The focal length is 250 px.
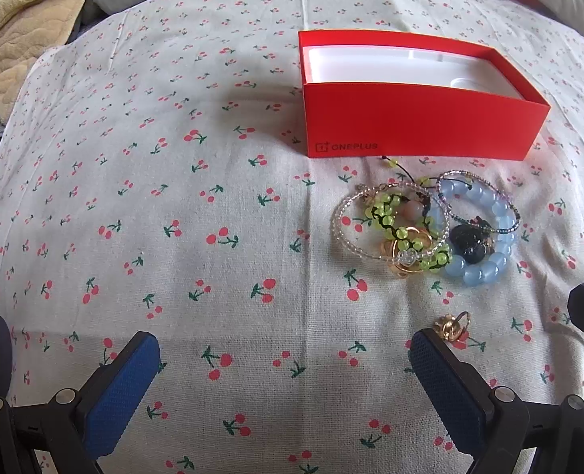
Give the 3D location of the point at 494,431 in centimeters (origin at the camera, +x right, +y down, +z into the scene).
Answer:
(5.2, 4.9, 4.9)

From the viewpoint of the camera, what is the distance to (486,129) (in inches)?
6.31

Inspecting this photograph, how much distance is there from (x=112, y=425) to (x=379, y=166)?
19.5 centimetres

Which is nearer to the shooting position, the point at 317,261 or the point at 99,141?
the point at 317,261

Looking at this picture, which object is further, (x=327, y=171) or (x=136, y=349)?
(x=327, y=171)

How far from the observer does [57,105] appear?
0.33 metres

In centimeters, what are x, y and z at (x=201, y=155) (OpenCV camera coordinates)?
(-6.2, -5.7, 19.2)

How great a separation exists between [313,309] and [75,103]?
41.2 centimetres

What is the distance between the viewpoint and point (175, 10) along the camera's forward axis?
13.30 inches

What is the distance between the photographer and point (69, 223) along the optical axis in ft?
0.59

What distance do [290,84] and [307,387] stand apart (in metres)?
0.23

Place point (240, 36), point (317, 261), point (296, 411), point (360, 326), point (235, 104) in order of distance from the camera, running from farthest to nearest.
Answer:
1. point (240, 36)
2. point (235, 104)
3. point (317, 261)
4. point (360, 326)
5. point (296, 411)

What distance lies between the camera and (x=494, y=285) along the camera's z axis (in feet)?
0.44

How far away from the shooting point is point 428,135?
172 mm

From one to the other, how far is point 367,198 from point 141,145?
0.575 feet

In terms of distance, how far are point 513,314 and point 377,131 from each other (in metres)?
0.14

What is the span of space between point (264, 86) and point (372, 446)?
0.26 metres

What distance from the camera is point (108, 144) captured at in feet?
0.71

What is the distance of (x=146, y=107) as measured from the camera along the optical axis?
239 mm

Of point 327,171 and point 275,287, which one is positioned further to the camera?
point 327,171

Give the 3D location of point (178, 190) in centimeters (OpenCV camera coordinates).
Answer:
(-7.3, -3.1, 18.0)

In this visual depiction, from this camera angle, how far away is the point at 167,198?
0.585 ft

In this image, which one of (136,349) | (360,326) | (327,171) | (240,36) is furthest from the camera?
(240,36)
